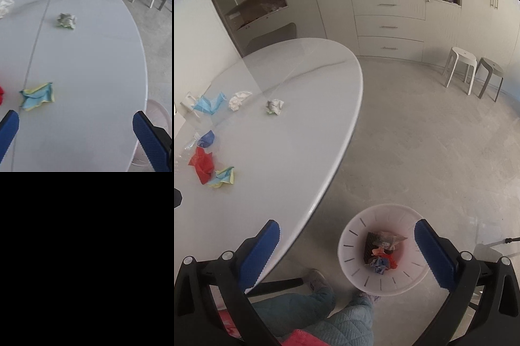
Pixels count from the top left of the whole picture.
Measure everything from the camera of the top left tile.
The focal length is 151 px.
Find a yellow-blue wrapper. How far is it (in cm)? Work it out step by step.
Position in the image: (37, 95)
Endpoints: (22, 101), (53, 92)
Size in pixels = sqrt((53 - 22)^2 + (101 - 92)^2) = 32 px
True size: about 5.4 cm
Distance from the camera = focal length * true size / size in pixels = 151 * 5.4 / 32 = 25.5 cm
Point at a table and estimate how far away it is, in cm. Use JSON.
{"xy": [90, 61], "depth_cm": 30.2}
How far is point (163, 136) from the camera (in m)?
0.073
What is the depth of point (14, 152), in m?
0.209
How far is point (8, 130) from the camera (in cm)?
8.8
